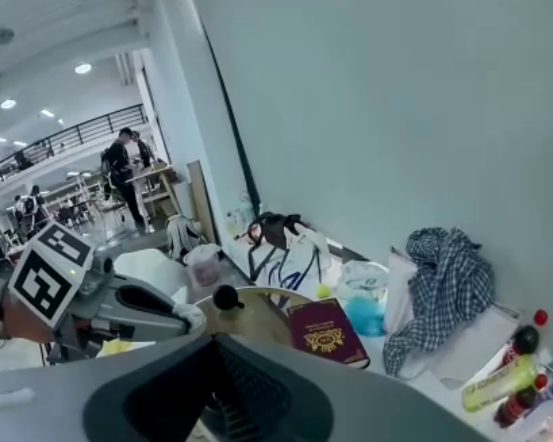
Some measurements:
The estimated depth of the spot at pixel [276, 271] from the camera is 102cm.
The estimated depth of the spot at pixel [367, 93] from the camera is 57cm.
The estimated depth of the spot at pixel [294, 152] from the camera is 97cm.
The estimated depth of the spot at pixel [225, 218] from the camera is 153cm.
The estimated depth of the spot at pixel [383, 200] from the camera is 66cm.
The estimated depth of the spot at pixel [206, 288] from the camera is 157cm.
